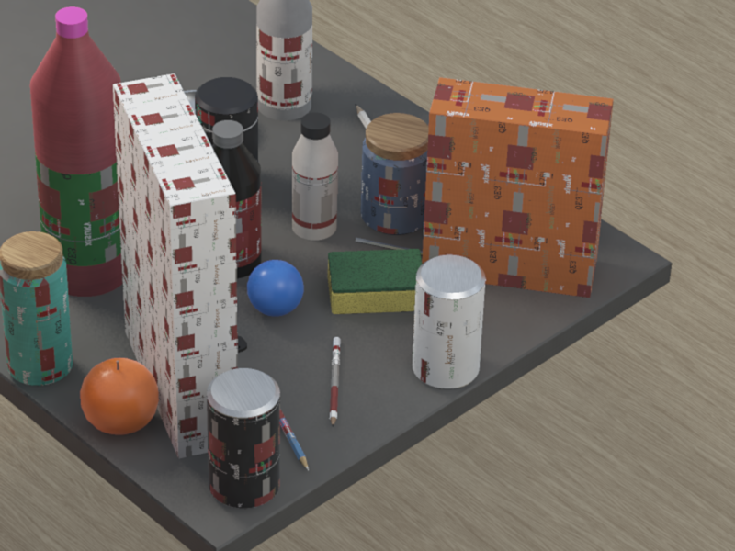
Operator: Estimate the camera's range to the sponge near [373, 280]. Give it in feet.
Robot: Approximately 8 ft.
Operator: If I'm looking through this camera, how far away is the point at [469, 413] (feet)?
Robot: Approximately 12 ft.
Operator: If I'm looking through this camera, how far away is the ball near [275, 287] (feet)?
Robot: Approximately 8 ft.
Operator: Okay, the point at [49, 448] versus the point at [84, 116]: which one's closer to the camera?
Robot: The point at [84, 116].
